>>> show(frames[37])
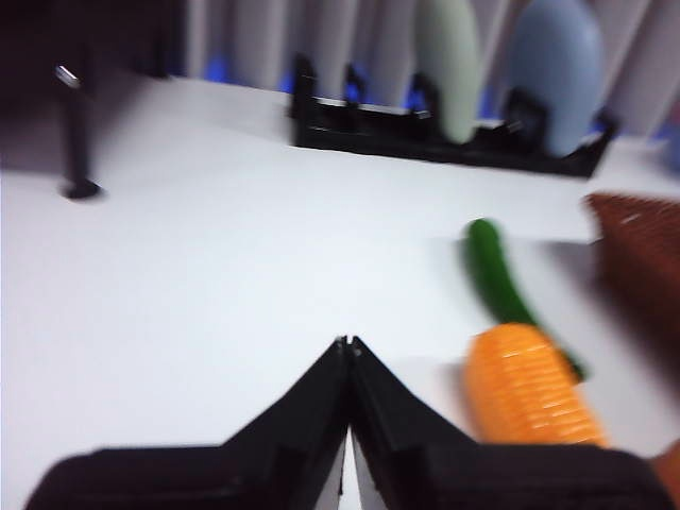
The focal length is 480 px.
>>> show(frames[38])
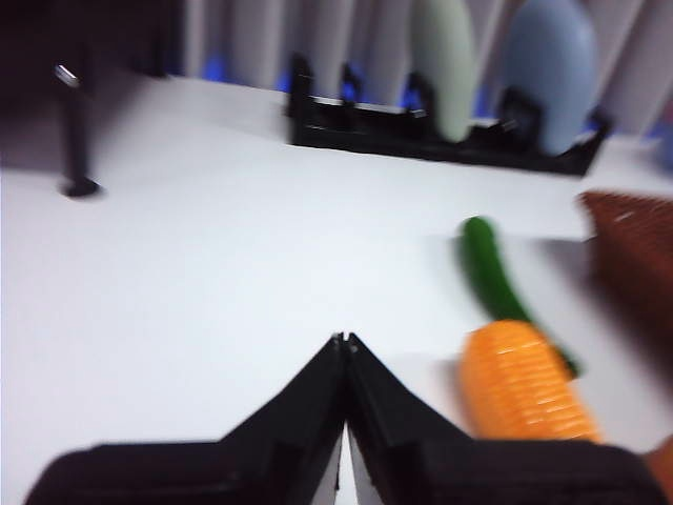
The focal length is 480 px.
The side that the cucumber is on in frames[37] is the right.
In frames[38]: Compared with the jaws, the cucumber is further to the right in the image.
